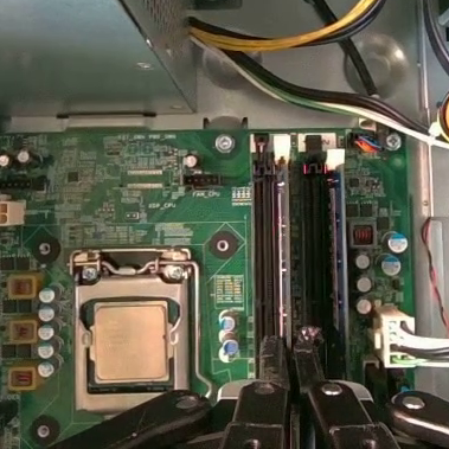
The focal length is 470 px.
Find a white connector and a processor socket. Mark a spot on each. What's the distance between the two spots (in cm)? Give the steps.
White connector: pixel (387, 337), depth ≈ 17.6 cm
Processor socket: pixel (130, 340), depth ≈ 19.1 cm
Gap across the image ≈ 10.1 cm
Depth gap = 19.1 − 17.6 = 1.5 cm
Distance = √(gap across the image² + depth gap²) = √(10.1² + 1.5²) = 10.2 cm
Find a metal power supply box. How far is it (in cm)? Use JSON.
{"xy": [2, 12], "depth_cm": 9.6}
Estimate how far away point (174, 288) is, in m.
0.194
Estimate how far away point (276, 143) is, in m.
0.186
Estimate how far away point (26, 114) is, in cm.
20.6
